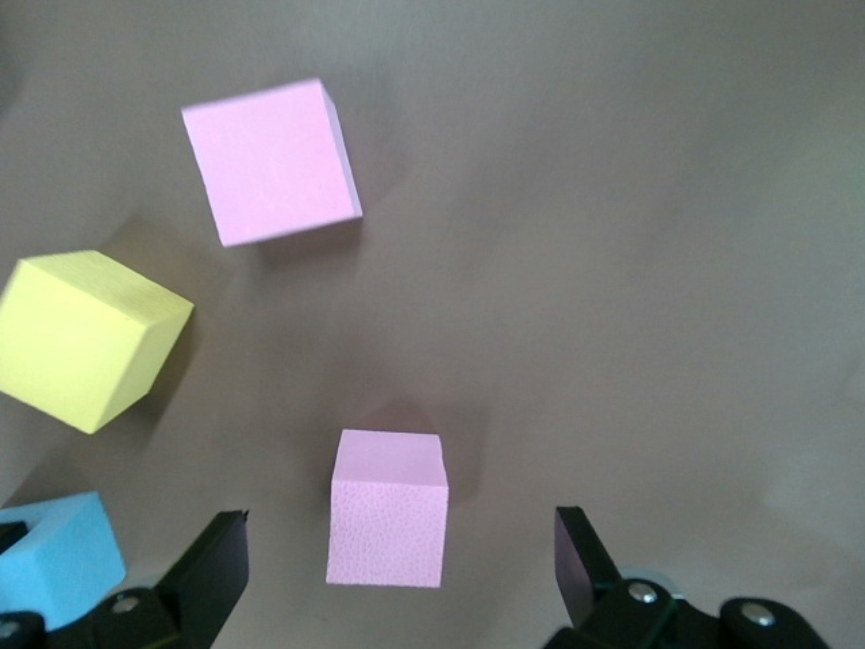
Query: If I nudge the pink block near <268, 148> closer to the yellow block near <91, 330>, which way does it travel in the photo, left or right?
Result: Left.
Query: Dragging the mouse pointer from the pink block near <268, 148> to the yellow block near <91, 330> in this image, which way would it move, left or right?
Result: Left.
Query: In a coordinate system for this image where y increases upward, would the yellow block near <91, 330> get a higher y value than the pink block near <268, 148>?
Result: No.
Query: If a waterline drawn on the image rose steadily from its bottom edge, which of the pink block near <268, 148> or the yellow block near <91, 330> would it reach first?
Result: The yellow block.
